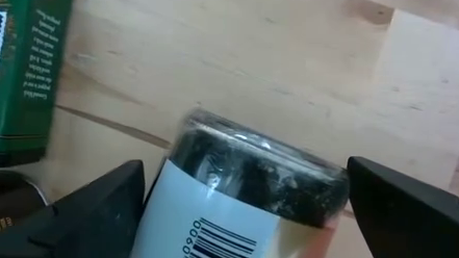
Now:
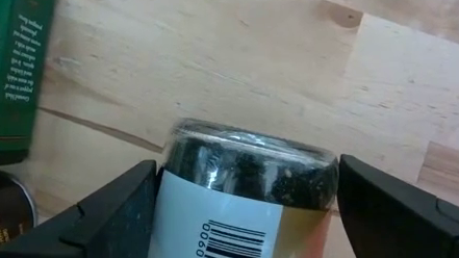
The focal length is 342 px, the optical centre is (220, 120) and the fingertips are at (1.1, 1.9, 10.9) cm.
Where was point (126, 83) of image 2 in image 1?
[145, 81]
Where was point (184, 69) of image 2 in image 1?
[205, 66]
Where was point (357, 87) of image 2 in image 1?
[387, 88]
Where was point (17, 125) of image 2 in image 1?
[34, 123]
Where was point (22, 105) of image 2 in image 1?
[40, 103]
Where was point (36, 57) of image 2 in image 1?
[54, 54]
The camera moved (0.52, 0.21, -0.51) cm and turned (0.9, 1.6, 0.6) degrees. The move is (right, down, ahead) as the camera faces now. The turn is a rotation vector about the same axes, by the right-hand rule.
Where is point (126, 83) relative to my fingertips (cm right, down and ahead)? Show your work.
Same point in image 1: (145, 81)
Lens distortion: small
With the camera's turn undone = (145, 81) rotated by (-0.9, -1.6, -0.6) degrees = (135, 87)
Shift in x = 135 − 126 = 9 px, too small to triangulate
Depth by eye ≈ 14.6 cm
Right of the camera = (x − centre x) × depth ÷ focal length = (126 − 220) × 14.6 ÷ 342 = -4.0 cm
Down from the camera = (y − centre y) × depth ÷ focal length = (83 − 120) × 14.6 ÷ 342 = -1.6 cm
Offset = (right, down, depth) − fingertips = (-4.0, -1.6, 14.6) − (1.1, 1.9, 10.9) = (-5.1, -3.5, 3.7) cm
If I closed now, would that point be between the fingertips? no
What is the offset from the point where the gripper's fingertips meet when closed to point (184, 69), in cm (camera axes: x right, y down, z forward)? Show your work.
Same point in image 1: (205, 66)
Lens distortion: small
With the camera's turn undone = (205, 66) rotated by (-0.9, -1.6, -0.6) degrees = (195, 72)
Shift in x = 195 − 184 = 11 px
Pixels from centre = 195 − 220 = -25 px
Depth = (focal length × move right − pixels from centre × move ahead) ÷ shift = (342 × 0.52 − (-25) × (-0.51)) ÷ 11 = (177.84 − 12.75) ÷ 11 = 165.09 ÷ 11 = 15.0 cm
Right of the camera = (x − centre x) × depth ÷ focal length = (184 − 220) × 15.0 ÷ 342 = -1.6 cm
Down from the camera = (y − centre y) × depth ÷ focal length = (69 − 120) × 15.0 ÷ 342 = -2.2 cm
Offset = (right, down, depth) − fingertips = (-1.6, -2.2, 15.0) − (1.1, 1.9, 10.9) = (-2.7, -4.1, 4.1) cm
If I closed now, would that point be between the fingertips? no
